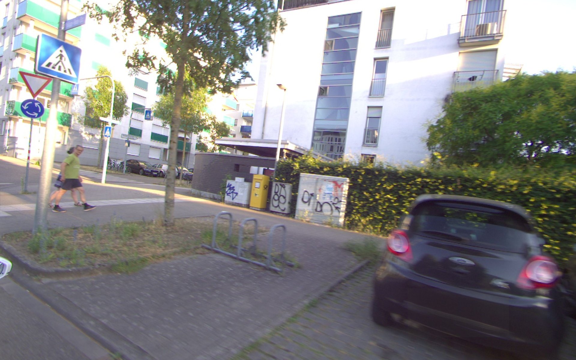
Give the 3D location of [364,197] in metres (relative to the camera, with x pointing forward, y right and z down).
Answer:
(9.11, 2.30, 0.28)

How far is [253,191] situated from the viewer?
1127cm

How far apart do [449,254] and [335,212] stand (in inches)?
262

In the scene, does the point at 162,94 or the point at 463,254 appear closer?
the point at 463,254

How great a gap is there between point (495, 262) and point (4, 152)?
37.7 metres

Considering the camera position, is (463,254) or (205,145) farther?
(205,145)

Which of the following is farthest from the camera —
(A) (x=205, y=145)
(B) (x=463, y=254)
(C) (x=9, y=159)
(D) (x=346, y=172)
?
(A) (x=205, y=145)

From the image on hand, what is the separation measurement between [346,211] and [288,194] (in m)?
2.18

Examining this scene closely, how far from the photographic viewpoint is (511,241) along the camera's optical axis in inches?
107

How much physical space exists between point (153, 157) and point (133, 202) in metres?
31.3

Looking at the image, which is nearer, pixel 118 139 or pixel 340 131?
pixel 340 131

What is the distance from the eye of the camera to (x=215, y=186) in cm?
1299

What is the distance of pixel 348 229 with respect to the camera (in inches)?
360

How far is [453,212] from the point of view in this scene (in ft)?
9.86

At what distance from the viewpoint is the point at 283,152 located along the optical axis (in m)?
12.6

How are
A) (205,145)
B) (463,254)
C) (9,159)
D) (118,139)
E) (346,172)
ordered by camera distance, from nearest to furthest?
(463,254) < (346,172) < (9,159) < (118,139) < (205,145)

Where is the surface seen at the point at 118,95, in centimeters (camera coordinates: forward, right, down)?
(2717, -1569, -818)

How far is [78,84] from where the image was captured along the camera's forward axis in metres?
5.07

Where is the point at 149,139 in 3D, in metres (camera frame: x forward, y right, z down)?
(37.49, -17.75, -5.94)

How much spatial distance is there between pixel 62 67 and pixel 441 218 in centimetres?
601

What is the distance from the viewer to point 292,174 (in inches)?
410

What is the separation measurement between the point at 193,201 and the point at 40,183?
320 inches

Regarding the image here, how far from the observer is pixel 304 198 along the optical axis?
9886 millimetres
